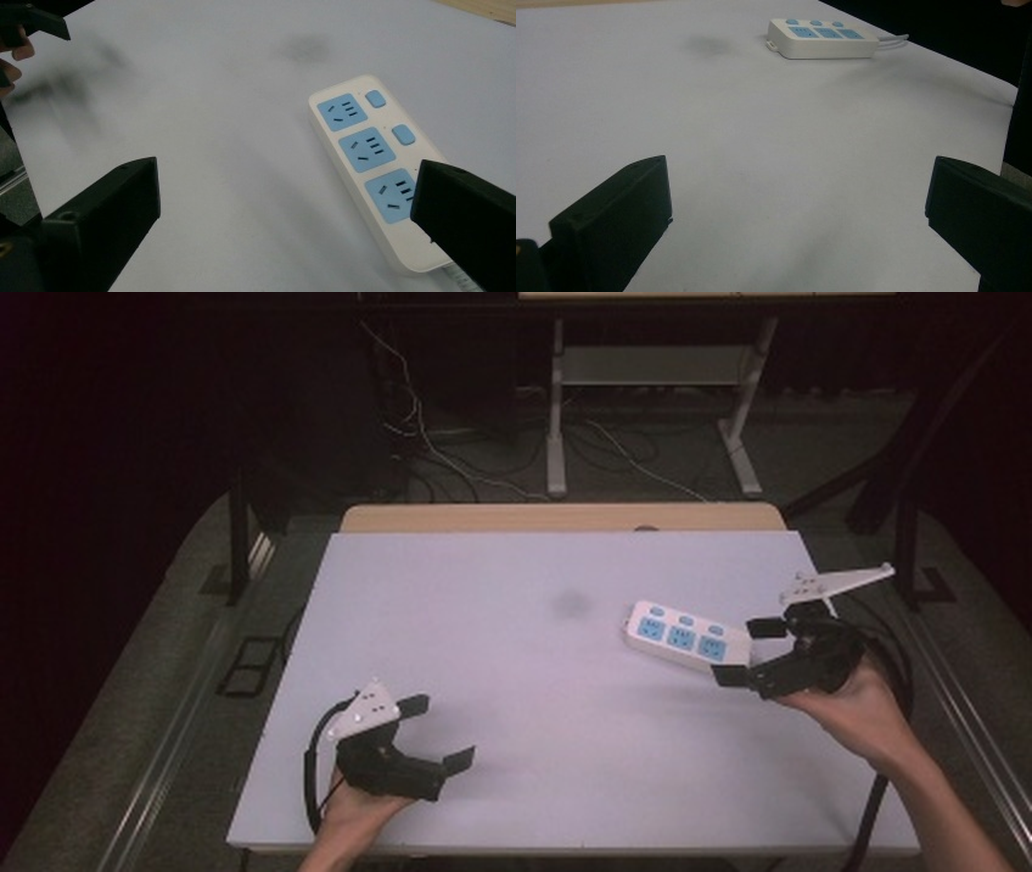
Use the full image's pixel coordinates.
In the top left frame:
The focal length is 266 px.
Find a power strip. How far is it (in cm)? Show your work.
Position in the image: (371, 158)
Opposite edges: (351, 195), (436, 149)
Span in the image = √((436 - 351)² + (195 - 149)²) = 97 px
Real span ≈ 7.3 cm
Depth = focal length · real span / span in the image = 266 · 7.3 / 97 = 20.0 cm
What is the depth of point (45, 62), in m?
0.42
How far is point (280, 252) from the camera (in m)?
0.21
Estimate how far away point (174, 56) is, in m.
0.37
